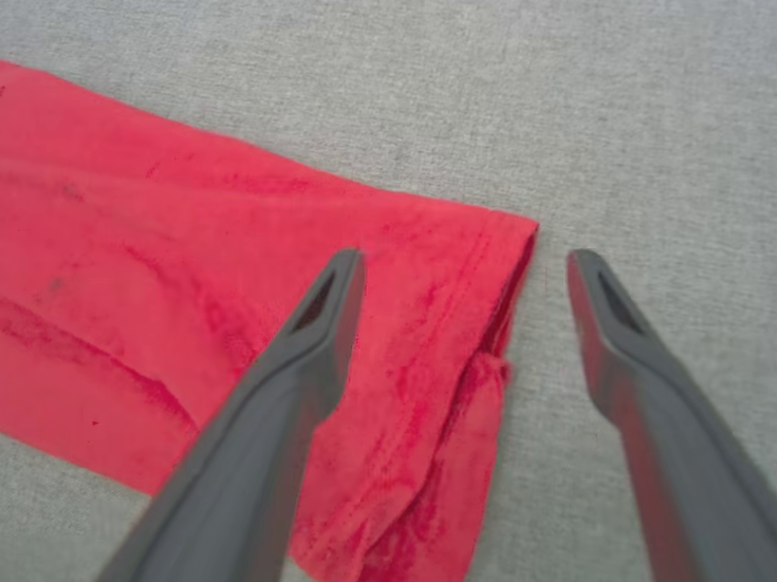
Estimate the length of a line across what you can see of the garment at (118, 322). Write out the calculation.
Real size ~ 13.5 cm
Edge pixels: (72, 462), (185, 126)
Apparent size = sqrt((185 - 72)**2 + (462 - 126)**2) = 354 px
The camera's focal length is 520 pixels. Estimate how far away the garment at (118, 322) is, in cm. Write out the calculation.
Distance from the camera = focal length * real size / apparent size = 520 * 13.5 / 354 = 19.8 cm
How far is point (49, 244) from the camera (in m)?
0.200
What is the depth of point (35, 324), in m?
0.195
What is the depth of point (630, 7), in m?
0.226
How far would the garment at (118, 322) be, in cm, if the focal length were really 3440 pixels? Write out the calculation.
Distance from the camera = focal length * real size / apparent size = 3440 * 13.5 / 354 = 131.2 cm
